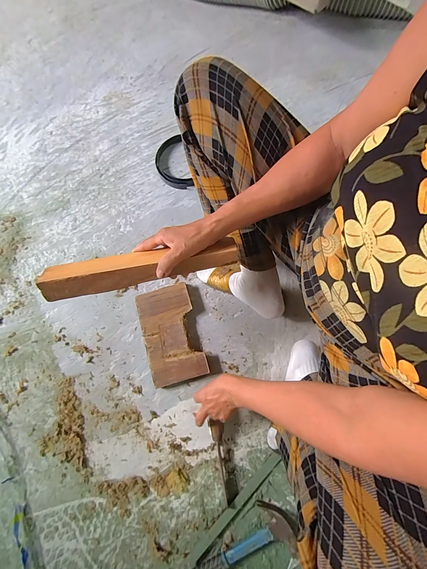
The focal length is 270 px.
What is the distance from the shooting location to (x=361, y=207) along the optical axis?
241mm

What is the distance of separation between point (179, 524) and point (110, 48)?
1.281 meters

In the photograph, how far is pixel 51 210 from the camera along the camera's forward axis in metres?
0.718

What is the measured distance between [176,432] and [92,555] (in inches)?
10.17

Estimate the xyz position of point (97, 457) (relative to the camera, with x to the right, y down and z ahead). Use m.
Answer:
(-0.241, 0.358, 0.557)

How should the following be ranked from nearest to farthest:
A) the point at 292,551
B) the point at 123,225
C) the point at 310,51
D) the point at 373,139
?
the point at 373,139 → the point at 292,551 → the point at 123,225 → the point at 310,51

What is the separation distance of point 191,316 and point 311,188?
385 mm

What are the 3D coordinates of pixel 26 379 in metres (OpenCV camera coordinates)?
(-0.418, 0.213, 0.603)

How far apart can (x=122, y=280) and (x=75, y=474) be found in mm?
439

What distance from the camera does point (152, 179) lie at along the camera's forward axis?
73.5cm

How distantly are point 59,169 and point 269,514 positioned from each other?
0.956 m

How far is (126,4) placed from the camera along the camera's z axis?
0.879m

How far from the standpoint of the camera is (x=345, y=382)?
1.153 ft

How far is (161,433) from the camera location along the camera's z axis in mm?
568

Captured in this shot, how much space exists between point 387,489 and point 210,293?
0.464m

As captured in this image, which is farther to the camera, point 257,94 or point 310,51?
point 310,51

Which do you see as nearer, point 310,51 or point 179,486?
point 179,486

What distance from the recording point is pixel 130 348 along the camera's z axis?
62.1cm

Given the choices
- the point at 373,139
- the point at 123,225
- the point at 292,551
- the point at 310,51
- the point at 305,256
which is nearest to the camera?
the point at 373,139

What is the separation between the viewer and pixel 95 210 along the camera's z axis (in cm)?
71.9

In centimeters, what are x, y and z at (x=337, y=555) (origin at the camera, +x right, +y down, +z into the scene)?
(11.3, 24.5, 24.3)

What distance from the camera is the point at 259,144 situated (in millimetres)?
396
